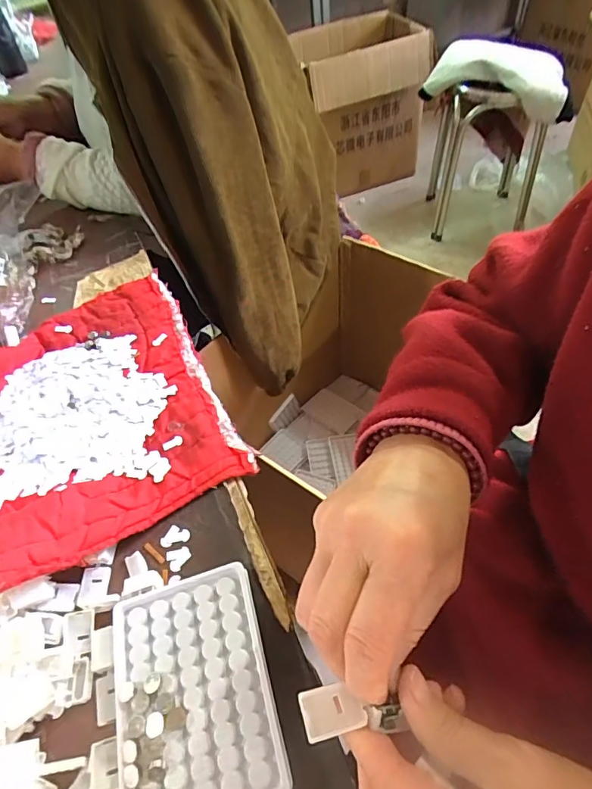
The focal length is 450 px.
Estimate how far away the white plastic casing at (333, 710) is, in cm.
20.2
